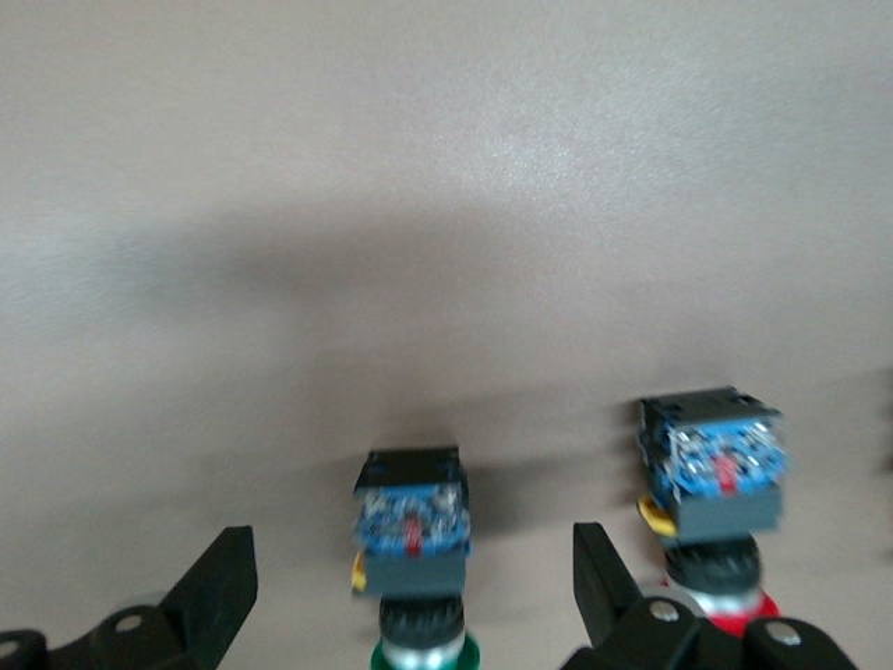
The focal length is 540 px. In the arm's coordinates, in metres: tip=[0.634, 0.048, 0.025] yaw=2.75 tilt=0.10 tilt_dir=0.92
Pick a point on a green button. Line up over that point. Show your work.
Green button: at (415, 557)
Where the gripper would land: (414, 533)
Offset right in the picture: about 0.001 m
Offset up in the picture: about -0.007 m
Picture right, in the arm's axes = (cos(yaw), sin(yaw)) = (cos(2.75), sin(2.75)) = (-0.924, 0.382)
Picture up, in the arm's axes = (-sin(yaw), cos(yaw)) = (-0.382, -0.924)
Move = offset right * picture right + offset up * picture up = 0.001 * (-0.924, 0.382) + (-0.007) * (-0.382, -0.924) = (0.002, 0.007) m
Goal = tip + move = (0.634, 0.048) + (0.002, 0.007) = (0.636, 0.055) m
Length of the move = sqrt(0.002^2 + 0.007^2) = 0.007 m
Lined up before moving (within 0.02 m)? 0.007 < 0.02, so yes
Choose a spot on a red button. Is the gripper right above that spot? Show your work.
Red button: at (733, 614)
Where the gripper would land: (414, 533)
Offset right in the picture: about 0.099 m
Offset up in the picture: about -0.028 m
Picture right, in the arm's axes = (cos(yaw), sin(yaw)) = (cos(2.75), sin(2.75)) = (-0.924, 0.382)
Picture up, in the arm's axes = (-sin(yaw), cos(yaw)) = (-0.382, -0.924)
Move = offset right * picture right + offset up * picture up = 0.099 * (-0.924, 0.382) + (-0.028) * (-0.382, -0.924) = (-0.081, 0.064) m
Goal = tip + move = (0.634, 0.048) + (-0.081, 0.064) = (0.553, 0.112) m
Length of the move = sqrt((-0.081)^2 + 0.064^2) = 0.103 m
Lined up (within 0.02 m)? 0.103 >= 0.02, so no
